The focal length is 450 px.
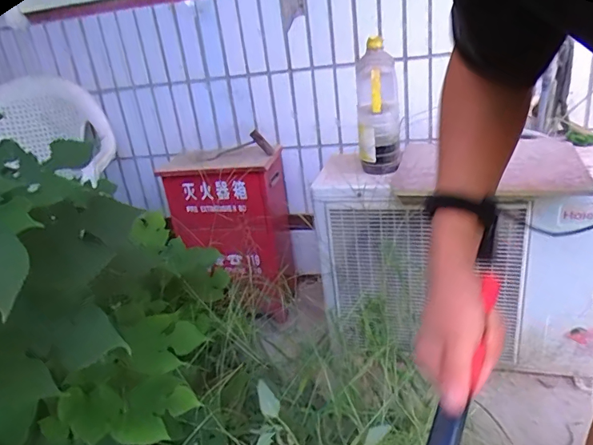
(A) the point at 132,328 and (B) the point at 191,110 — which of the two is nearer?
(A) the point at 132,328

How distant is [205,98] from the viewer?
1436mm

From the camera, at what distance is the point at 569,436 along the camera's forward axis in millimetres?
1006

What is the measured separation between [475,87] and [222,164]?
3.377ft

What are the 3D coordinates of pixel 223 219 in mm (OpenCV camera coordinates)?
(-213, -8, 1313)

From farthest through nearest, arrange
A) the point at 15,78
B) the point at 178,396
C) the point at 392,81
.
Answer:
the point at 15,78
the point at 392,81
the point at 178,396

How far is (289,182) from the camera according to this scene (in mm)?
1488

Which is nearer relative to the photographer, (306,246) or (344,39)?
(344,39)

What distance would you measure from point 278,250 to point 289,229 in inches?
3.66

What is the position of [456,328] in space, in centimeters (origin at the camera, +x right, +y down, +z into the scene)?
(14.4, 9.6, 40.4)

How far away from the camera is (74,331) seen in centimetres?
50.2

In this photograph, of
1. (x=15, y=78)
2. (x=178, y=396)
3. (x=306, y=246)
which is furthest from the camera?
(x=306, y=246)

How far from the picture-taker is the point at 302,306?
58.99 inches

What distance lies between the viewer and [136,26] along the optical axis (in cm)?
138.6

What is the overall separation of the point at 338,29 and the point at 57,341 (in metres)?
1.14

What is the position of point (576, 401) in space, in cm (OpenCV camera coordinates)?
(68.3, 43.7, 109.2)

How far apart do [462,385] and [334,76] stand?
1140 millimetres

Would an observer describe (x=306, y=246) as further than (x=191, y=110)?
Yes

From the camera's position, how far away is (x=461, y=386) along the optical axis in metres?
0.38

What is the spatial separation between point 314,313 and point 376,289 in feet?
1.51

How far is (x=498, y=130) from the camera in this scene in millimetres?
454

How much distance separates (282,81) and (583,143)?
84.2 cm

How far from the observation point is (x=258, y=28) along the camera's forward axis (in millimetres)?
1341
